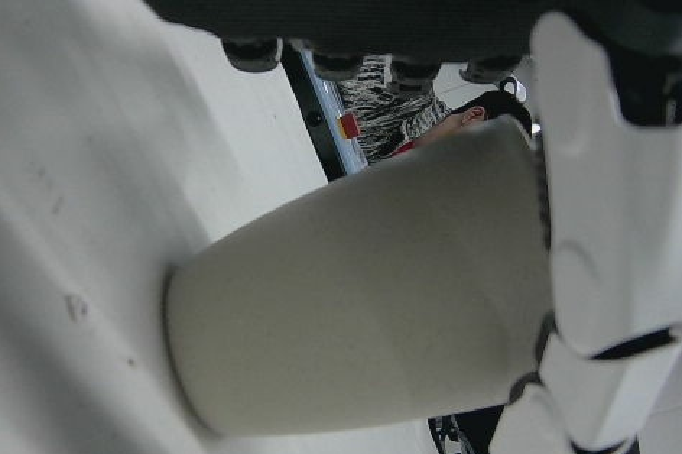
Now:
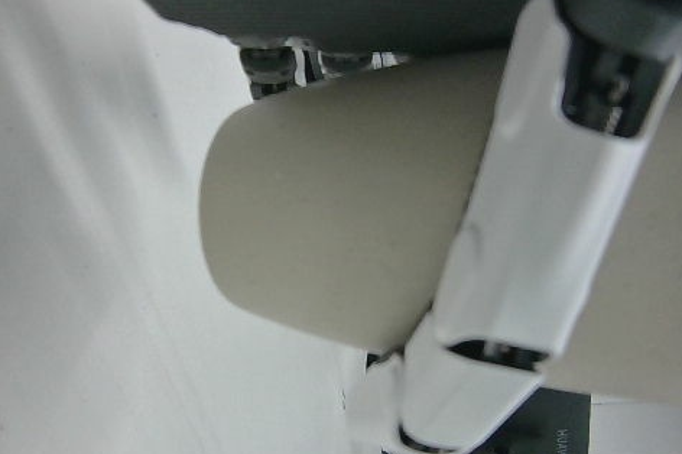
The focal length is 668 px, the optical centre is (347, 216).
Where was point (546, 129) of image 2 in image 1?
moved
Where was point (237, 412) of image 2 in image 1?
out of view
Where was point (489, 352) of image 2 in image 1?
on the gripper
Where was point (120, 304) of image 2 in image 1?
out of view
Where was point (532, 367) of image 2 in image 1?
on the gripper
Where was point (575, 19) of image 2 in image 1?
on the gripper
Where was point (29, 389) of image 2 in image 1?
out of view
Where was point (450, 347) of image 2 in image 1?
on the gripper
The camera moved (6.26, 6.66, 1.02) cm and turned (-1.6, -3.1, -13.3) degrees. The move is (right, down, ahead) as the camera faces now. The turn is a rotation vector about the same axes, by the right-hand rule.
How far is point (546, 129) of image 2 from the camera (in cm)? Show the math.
Match in image 1: it moved, so can't triangulate
Depth ≈ 7.3 cm
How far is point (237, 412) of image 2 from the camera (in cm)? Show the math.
Match in image 1: out of view, so can't triangulate
Depth ≈ 37.7 cm
